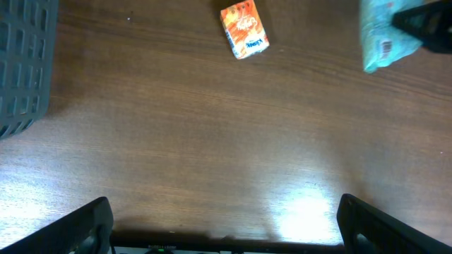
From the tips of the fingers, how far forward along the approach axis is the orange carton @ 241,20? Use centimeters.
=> Roughly 30.5 centimeters ahead of the tips.
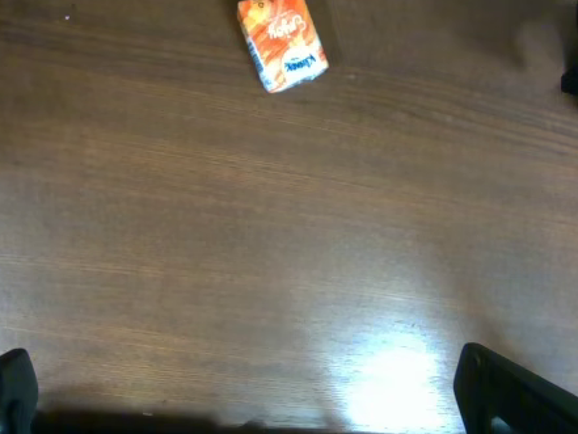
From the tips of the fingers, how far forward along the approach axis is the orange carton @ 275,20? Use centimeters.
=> Roughly 30.5 centimeters ahead of the tips.
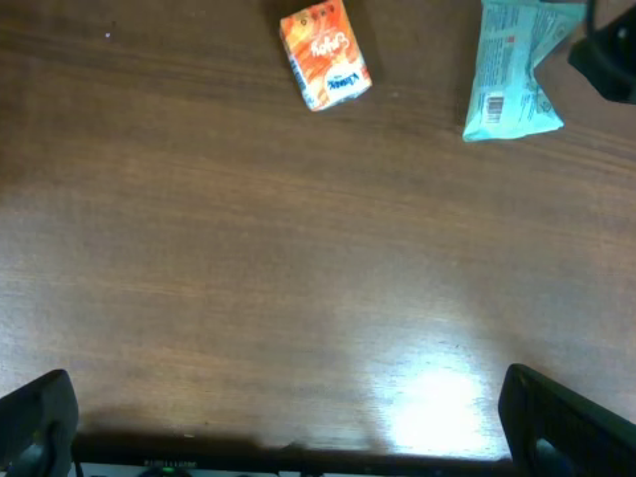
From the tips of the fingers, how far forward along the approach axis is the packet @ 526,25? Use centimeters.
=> Roughly 33.3 centimeters ahead of the tips.
